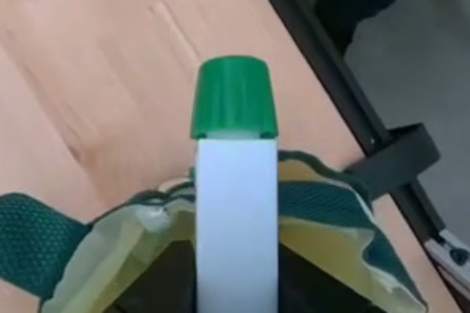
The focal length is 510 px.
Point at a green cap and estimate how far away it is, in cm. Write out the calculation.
Location: (236, 98)
Endpoints: (194, 98), (272, 96)
Size in pixels = sqrt((272 - 194)^2 + (98 - 96)^2) = 78 px
Actual size ≈ 1.4 cm
Depth = focal length * actual size / size in pixels = 510 * 1.4 / 78 = 9.2 cm
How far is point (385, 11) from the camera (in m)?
1.25
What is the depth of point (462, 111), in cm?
126.7
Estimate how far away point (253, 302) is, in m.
0.09
